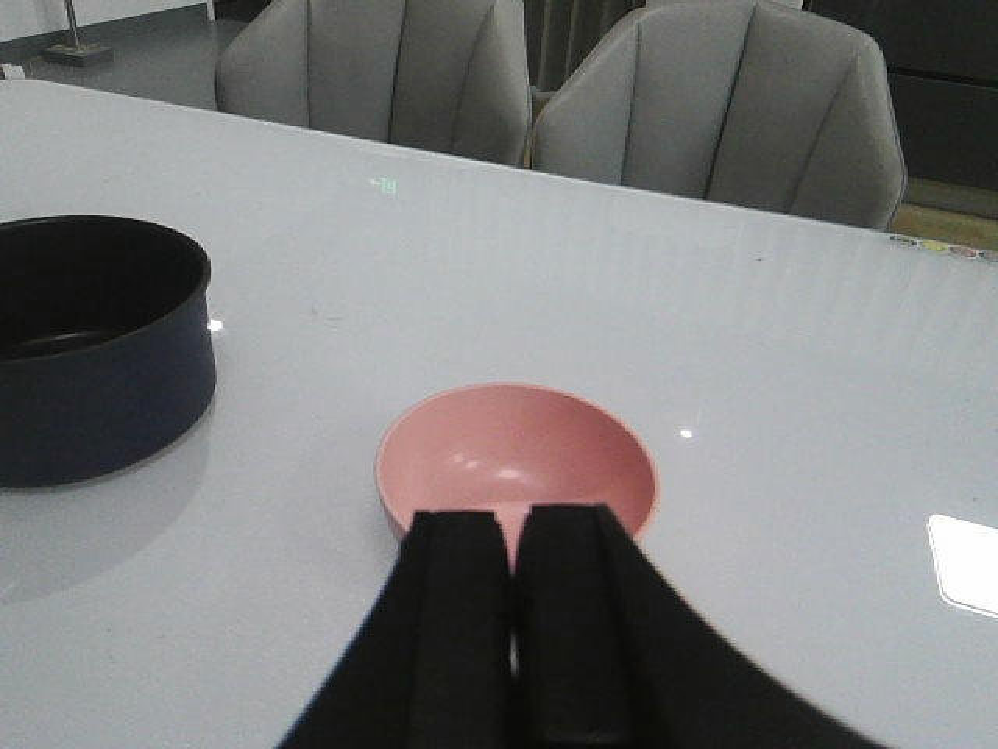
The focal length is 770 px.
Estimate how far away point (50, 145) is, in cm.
84.1
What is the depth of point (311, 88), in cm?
118.5
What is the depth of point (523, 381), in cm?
53.0
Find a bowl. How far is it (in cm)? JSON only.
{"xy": [501, 448], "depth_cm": 42.6}
